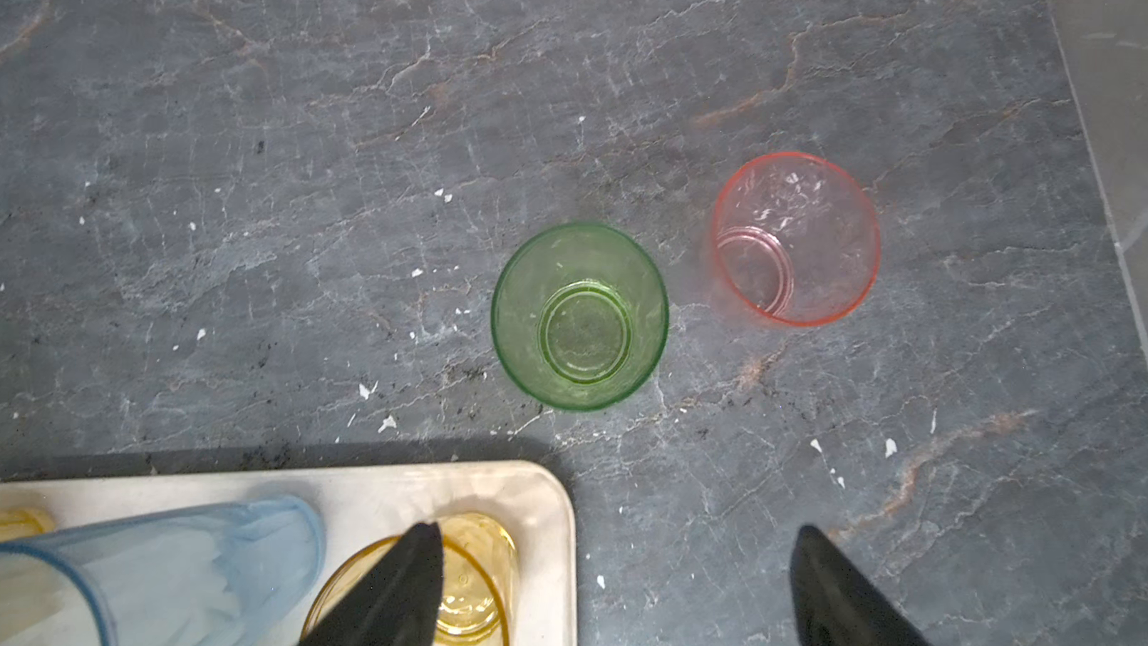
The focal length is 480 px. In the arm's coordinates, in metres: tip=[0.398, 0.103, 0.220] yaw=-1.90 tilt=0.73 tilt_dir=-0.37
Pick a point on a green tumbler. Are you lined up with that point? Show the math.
Green tumbler: pixel (582, 305)
Where the gripper would land if it went straight down: (611, 455)
Offset right in the picture ≈ -0.020 m
Offset up in the picture ≈ 0.087 m
Picture right, in the arm's axes = (cos(yaw), sin(yaw)) = (cos(-1.90), sin(-1.90)) = (-0.323, -0.946)
Picture up, in the arm's axes = (-sin(yaw), cos(yaw)) = (0.946, -0.323)
Move = offset right × picture right + offset up × picture up = -0.020 × (-0.323, -0.946) + 0.087 × (0.946, -0.323) = (0.089, -0.009) m
New position = tip + move = (0.398, 0.103) + (0.089, -0.009) = (0.487, 0.094) m
Length of the move = √(0.089² + (-0.009)²) = 0.089 m
Lined up (within 0.02 m)? 0.089 ≥ 0.02, so no
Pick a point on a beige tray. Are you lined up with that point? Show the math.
Beige tray: pixel (368, 501)
Where the gripper would land if it went straight down: (611, 455)
Offset right in the picture ≈ -0.143 m
Offset up in the picture ≈ -0.024 m
Picture right, in the arm's axes = (cos(yaw), sin(yaw)) = (cos(-1.90), sin(-1.90)) = (-0.323, -0.946)
Picture up, in the arm's axes = (-sin(yaw), cos(yaw)) = (0.946, -0.323)
Move = offset right × picture right + offset up × picture up = -0.143 × (-0.323, -0.946) + (-0.024) × (0.946, -0.323) = (0.023, 0.143) m
New position = tip + move = (0.398, 0.103) + (0.023, 0.143) = (0.421, 0.246) m
Length of the move = √(0.023² + 0.143²) = 0.145 m
Lined up (within 0.02 m)? 0.145 ≥ 0.02, so no
